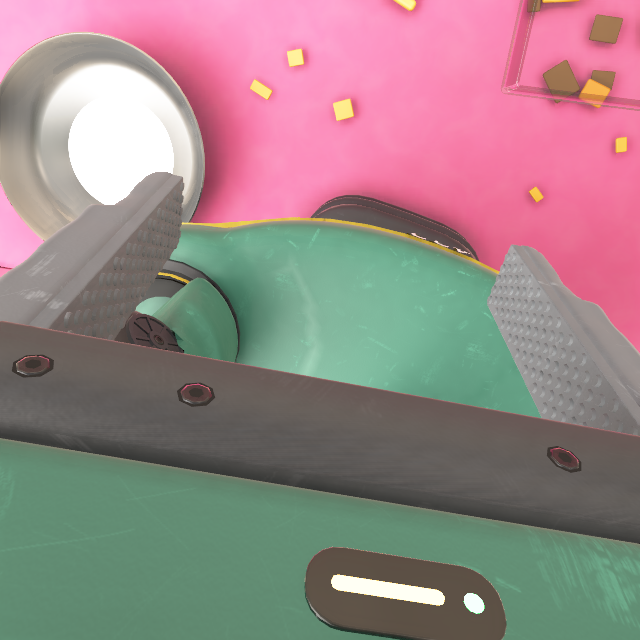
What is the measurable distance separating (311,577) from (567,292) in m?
0.13

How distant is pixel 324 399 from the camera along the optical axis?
7.4 centimetres

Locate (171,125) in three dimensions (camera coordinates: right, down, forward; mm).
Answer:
(-225, -295, 809)

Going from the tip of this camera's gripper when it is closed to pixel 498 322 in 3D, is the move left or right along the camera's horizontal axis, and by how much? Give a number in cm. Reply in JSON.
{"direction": "right", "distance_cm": 5.2}

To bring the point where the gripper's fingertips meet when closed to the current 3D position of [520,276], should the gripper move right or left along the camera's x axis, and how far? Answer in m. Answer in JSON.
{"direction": "right", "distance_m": 0.055}

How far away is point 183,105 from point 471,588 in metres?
0.81

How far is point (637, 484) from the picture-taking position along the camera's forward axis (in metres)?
0.07

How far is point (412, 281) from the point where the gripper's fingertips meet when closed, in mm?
259

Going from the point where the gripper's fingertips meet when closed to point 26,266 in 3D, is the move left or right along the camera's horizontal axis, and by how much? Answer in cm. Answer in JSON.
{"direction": "left", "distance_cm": 6.7}

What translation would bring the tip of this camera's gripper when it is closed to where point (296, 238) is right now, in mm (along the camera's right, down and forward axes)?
(-27, -40, 254)

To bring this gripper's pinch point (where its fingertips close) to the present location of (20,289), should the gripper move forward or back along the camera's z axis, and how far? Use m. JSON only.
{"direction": "back", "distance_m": 0.084}

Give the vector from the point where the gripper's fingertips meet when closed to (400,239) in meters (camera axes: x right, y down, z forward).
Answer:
(0.059, -0.040, 0.258)

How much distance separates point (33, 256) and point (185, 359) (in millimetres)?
58

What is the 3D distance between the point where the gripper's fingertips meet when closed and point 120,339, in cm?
20.2

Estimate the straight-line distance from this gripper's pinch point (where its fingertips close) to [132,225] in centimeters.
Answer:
7.4

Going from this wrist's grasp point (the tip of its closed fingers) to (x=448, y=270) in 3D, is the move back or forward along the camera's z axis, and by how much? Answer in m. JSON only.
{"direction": "forward", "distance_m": 0.249}

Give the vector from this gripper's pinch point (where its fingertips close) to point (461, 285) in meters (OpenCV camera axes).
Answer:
(0.107, -0.001, 0.249)

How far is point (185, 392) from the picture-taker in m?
0.07

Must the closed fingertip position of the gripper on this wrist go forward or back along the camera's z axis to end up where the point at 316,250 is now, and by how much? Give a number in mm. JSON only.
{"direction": "forward", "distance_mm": 252}

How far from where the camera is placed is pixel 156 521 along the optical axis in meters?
0.05
